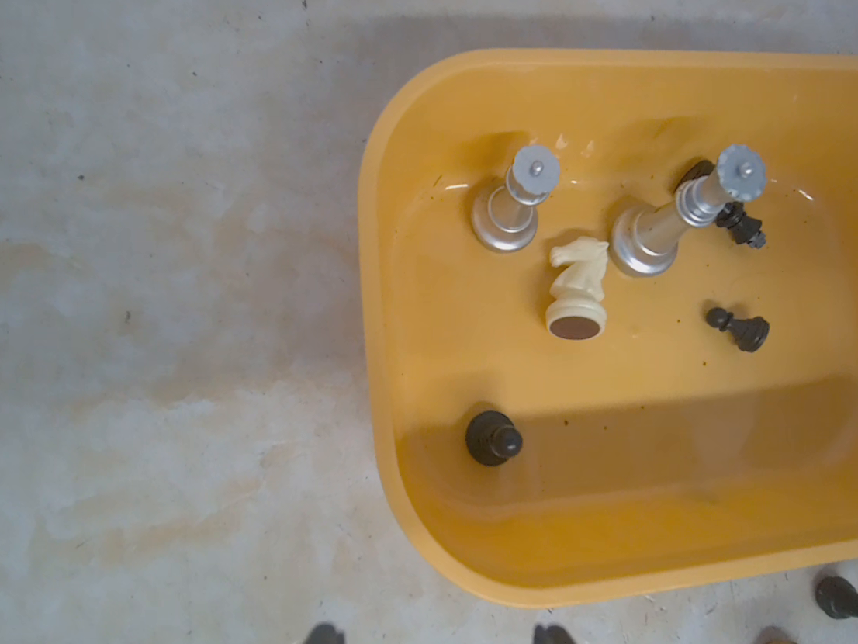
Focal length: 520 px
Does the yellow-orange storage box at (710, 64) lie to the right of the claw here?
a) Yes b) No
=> a
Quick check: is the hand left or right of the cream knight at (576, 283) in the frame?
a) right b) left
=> b
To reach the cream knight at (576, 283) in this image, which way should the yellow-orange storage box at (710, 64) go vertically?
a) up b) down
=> b
